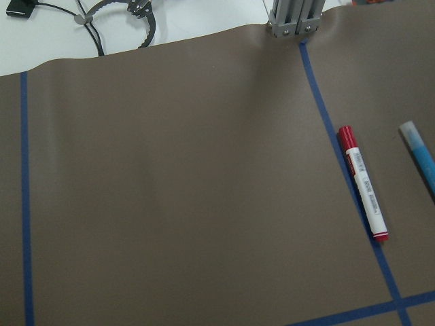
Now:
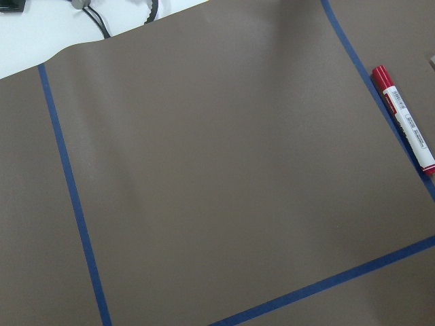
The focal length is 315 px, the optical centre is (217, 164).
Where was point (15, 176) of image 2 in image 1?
out of view
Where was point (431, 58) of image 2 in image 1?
[400, 126]
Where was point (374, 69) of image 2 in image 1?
[341, 128]
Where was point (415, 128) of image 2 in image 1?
[371, 193]
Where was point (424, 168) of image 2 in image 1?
[374, 234]
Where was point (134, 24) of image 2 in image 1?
[128, 47]
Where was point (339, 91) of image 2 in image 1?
[304, 143]
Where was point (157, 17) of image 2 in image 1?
[151, 44]
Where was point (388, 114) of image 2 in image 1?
[348, 174]
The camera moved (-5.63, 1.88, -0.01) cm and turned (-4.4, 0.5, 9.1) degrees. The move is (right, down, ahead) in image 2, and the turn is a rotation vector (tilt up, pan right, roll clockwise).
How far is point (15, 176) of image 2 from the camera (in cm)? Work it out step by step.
Same point in image 1: out of view, so can't triangulate
Depth ~ 40.6 cm
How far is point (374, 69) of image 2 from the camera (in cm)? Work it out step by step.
Same point in image 1: (341, 128)
Lens distortion: small
With the camera's turn undone = (341, 128) rotated by (4.4, -0.5, -9.1) degrees = (330, 84)
Shift in x = 330 - 374 = -44 px
Pixels from centre = 330 - 217 = 113 px
Depth = (focal length * move right - pixels from centre * move ahead) / shift = (315 * (-5.63) - 113 * (-0.01)) / (-44) = (-1773.45 - (-1.13)) / (-44) = -1772.32 / (-44) = 40.3 cm
